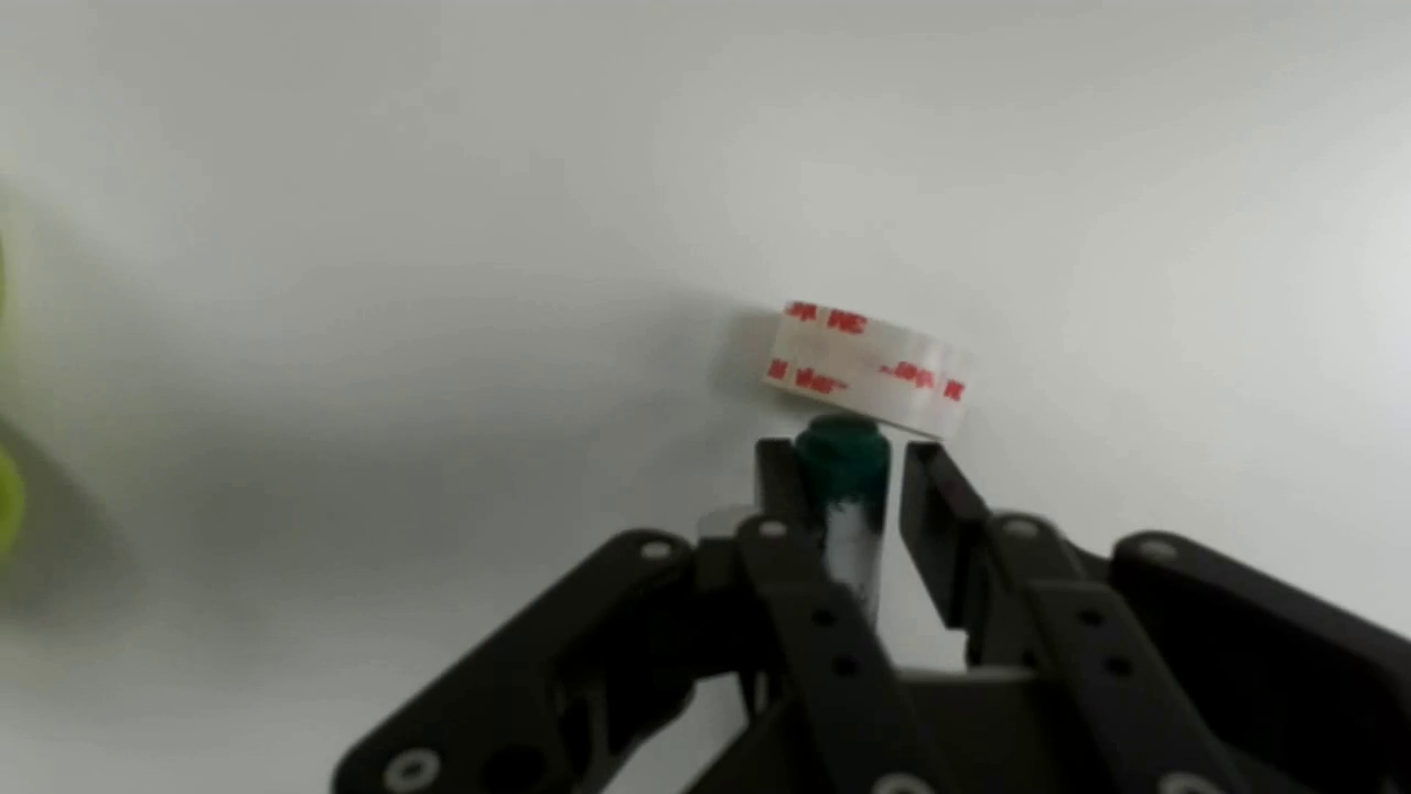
Question: The tape length? No need to be exact.
Answer: Around 4 centimeters.

Question: Measure the width of the tape from the image. No need to be exact.
Answer: Around 2 centimeters.

Question: From the camera, how far is the tape? No need to be exact.
Answer: Around 17 centimeters.

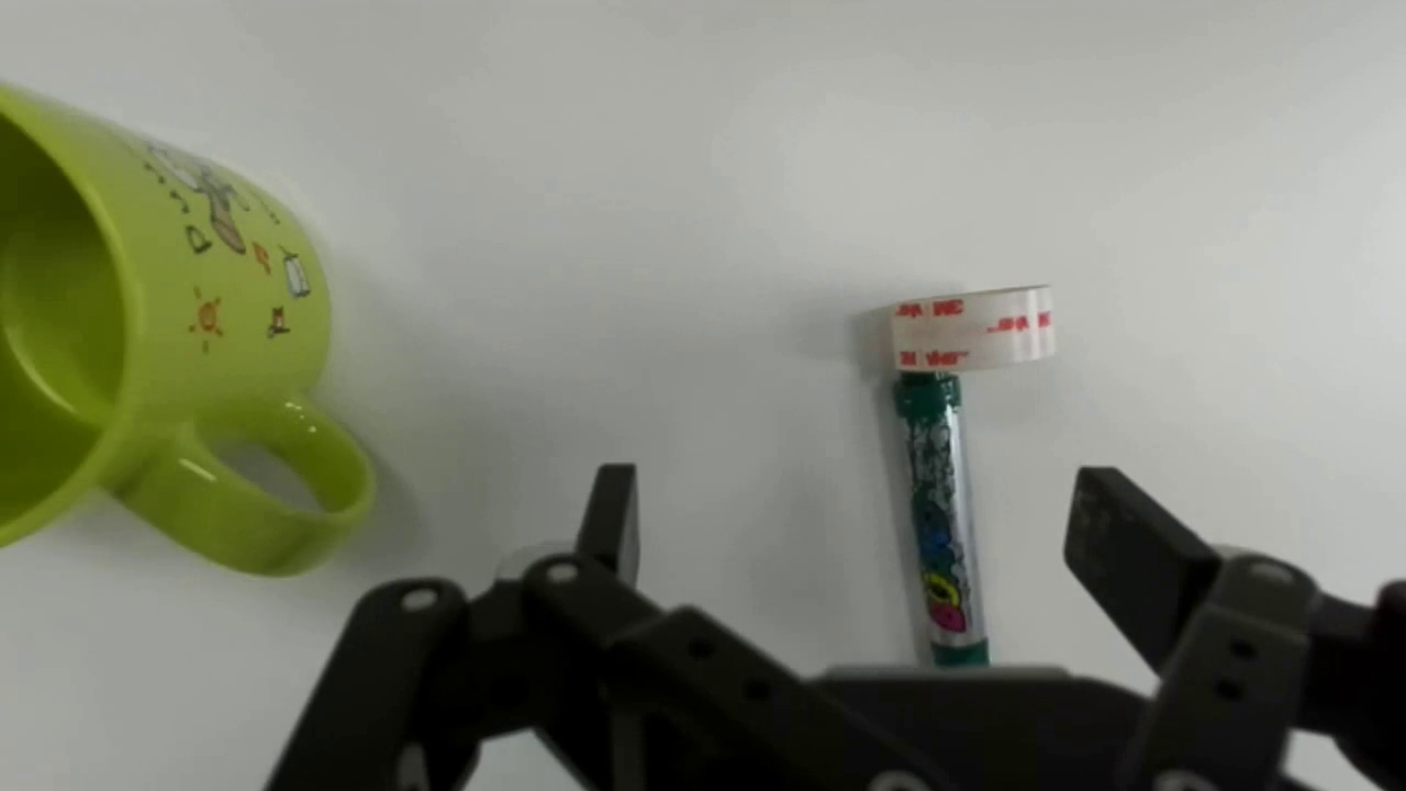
Question: From the camera, how far is the mug? No need to be exact.
Answer: Around 14 centimeters.

